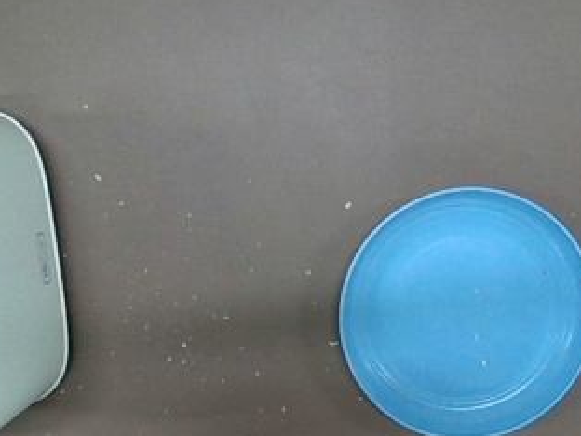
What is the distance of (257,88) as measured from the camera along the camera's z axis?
1.853ft

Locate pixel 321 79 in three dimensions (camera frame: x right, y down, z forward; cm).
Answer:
(2.4, -10.6, 56.3)

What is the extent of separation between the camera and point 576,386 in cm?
57.2

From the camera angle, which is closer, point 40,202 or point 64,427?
point 40,202

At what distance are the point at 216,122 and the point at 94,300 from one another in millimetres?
173

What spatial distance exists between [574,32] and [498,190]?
0.136m

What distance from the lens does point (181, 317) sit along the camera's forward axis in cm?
58.0

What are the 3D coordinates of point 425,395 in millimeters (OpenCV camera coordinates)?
(109, 143, 568)

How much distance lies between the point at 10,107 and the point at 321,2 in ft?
0.830

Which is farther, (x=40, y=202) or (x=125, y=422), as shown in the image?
(x=125, y=422)

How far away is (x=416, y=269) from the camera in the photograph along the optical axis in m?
0.564

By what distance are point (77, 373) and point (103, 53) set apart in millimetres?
255

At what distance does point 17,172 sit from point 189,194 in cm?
12.6

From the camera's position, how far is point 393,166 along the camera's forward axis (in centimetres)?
56.5

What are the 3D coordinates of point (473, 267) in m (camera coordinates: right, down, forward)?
(0.145, 0.039, 0.563)

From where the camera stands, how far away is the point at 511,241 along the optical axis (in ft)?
1.834

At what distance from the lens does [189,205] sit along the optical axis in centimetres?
57.3

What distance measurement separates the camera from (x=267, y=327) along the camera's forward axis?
57.8 centimetres

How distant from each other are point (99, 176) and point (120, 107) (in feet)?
0.183

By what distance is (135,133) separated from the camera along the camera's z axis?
1.871 ft
